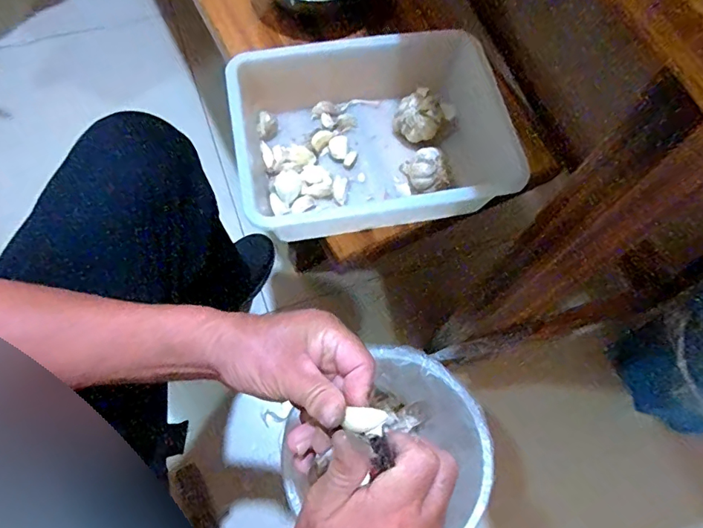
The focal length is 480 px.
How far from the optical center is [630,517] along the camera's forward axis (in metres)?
0.798

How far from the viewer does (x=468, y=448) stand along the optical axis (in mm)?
567

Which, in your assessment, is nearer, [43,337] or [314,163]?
[43,337]

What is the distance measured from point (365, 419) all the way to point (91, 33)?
130.7cm

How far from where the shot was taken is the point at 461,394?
574mm

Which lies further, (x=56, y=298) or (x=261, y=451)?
(x=261, y=451)

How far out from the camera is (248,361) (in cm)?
31.5

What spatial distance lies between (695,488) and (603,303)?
1.045ft

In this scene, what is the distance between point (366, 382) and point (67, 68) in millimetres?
1210

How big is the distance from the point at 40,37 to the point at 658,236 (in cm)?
139.0

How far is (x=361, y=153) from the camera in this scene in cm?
53.7

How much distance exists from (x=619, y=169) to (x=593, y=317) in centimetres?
26.1

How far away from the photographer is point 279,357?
309mm

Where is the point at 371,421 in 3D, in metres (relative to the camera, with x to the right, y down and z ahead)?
(0.012, 0.094, 0.288)

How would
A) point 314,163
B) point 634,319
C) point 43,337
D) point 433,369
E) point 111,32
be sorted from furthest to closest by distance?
1. point 111,32
2. point 634,319
3. point 433,369
4. point 314,163
5. point 43,337

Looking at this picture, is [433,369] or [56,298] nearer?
[56,298]

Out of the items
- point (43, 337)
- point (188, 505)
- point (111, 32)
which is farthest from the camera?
point (111, 32)

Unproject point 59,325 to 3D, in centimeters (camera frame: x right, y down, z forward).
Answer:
(-20.3, 4.3, 33.5)

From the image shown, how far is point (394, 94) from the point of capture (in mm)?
562

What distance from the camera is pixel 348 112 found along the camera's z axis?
54.9 cm

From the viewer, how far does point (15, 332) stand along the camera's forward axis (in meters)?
0.328

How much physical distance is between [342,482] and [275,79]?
0.409m

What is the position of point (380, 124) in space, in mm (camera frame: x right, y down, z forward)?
(34, -161, 556)
